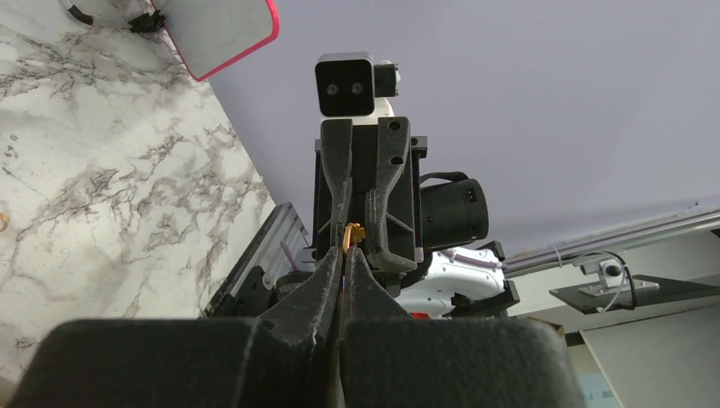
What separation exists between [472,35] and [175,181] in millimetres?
525

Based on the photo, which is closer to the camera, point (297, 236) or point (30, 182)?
point (30, 182)

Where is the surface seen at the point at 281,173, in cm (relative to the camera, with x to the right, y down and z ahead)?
(-17.5, -7.4, 78.7)

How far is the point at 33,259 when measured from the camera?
32.1cm

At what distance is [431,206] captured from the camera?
31.4 cm

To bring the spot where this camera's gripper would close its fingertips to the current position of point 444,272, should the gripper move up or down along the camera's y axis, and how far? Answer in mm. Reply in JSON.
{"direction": "down", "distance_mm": 57}

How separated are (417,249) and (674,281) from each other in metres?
0.68

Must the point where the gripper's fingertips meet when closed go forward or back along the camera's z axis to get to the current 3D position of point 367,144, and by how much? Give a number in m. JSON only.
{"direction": "forward", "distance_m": 0.104}

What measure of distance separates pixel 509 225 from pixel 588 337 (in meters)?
2.63

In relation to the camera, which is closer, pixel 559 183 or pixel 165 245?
pixel 165 245

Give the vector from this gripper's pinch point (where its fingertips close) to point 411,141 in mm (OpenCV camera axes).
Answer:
(42, -67, 114)

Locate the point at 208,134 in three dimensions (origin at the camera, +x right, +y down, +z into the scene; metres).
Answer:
(-0.262, -0.125, 0.619)

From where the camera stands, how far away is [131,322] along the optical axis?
0.112 feet

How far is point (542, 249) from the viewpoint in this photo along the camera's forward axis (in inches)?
30.66

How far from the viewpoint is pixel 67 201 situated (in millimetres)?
365

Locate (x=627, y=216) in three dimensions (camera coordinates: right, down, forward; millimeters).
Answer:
(533, 16, 735)

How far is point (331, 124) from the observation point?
0.806 feet

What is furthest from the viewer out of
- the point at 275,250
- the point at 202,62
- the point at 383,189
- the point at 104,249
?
the point at 275,250

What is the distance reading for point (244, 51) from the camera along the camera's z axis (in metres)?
0.44

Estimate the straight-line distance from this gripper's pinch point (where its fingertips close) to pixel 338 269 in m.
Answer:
0.03

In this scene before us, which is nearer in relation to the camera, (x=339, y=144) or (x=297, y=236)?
(x=339, y=144)

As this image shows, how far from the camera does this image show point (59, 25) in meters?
0.41

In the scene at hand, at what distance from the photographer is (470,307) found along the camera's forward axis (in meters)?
0.54

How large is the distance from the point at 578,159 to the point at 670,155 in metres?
0.16

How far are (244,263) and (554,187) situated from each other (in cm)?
60.1

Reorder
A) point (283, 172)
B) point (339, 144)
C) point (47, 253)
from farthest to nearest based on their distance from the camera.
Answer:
point (283, 172)
point (47, 253)
point (339, 144)

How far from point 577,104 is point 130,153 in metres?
0.70
